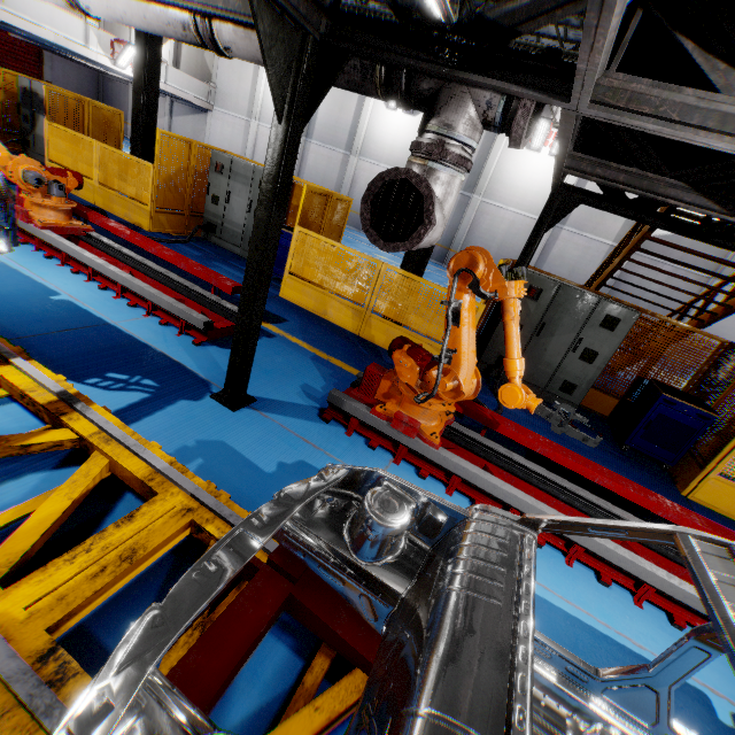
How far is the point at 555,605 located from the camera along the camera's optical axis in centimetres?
315

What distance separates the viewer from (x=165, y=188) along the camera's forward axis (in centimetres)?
883

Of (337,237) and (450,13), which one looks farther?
(450,13)

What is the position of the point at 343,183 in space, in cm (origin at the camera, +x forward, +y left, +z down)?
(2306, 148, -1157)

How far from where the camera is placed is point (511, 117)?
261 centimetres

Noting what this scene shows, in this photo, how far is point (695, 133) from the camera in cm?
209

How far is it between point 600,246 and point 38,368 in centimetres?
2221

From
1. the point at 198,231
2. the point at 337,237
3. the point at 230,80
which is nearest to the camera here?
the point at 337,237

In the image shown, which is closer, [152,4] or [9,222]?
[9,222]

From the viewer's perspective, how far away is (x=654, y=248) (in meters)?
17.8

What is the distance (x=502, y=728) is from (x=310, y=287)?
7.15 meters

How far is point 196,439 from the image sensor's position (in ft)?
11.5

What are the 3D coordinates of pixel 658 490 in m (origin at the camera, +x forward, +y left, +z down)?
(5.62, -4.45, 1.89)

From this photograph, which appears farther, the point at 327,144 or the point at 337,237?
the point at 327,144

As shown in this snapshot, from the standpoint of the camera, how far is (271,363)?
17.2 feet

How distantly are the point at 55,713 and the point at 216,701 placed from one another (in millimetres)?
638

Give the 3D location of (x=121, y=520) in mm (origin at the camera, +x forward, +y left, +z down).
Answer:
(2373, 1591, 990)

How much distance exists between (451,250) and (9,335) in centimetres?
2065

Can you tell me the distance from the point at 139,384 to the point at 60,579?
231cm

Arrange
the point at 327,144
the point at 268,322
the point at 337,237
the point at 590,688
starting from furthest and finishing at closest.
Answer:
1. the point at 327,144
2. the point at 337,237
3. the point at 268,322
4. the point at 590,688

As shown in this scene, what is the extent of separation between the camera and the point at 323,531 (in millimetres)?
2150

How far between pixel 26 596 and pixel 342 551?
1.62 metres

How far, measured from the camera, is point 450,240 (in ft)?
70.8
